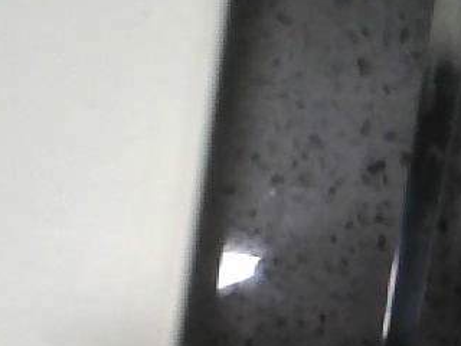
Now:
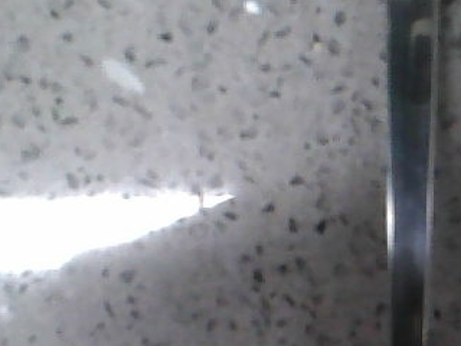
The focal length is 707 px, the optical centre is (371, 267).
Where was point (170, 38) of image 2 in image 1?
out of view
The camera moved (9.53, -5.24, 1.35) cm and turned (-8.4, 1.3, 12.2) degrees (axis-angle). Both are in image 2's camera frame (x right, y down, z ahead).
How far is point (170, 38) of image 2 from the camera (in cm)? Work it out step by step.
In image 1: out of view, so can't triangulate
Depth ≈ 11.2 cm
